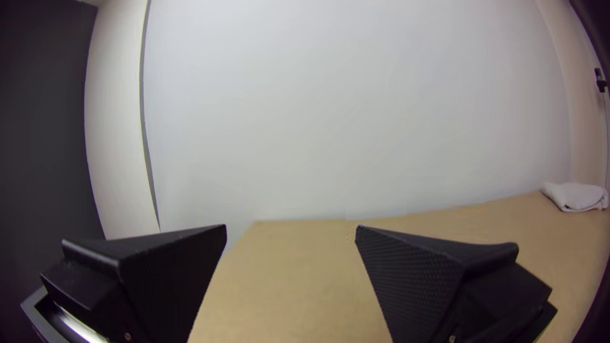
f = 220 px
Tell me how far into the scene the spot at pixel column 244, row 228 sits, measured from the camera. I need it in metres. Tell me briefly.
The z-distance from the camera to the spot at pixel column 244, row 228 is 0.620 m.
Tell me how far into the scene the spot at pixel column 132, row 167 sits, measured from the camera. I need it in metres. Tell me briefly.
The z-distance from the camera to the spot at pixel column 132, row 167 is 0.688 m.
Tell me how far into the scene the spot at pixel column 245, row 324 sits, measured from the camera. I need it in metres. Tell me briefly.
The z-distance from the camera to the spot at pixel column 245, row 324 is 0.222 m.
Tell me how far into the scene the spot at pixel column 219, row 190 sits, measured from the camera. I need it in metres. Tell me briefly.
The z-distance from the camera to the spot at pixel column 219, row 190 is 0.620 m.
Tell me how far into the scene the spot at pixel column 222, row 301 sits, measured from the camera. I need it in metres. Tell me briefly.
The z-distance from the camera to the spot at pixel column 222, row 301 is 0.269 m.
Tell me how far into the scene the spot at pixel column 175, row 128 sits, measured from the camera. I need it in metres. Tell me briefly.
The z-distance from the camera to the spot at pixel column 175, row 128 is 0.624 m.
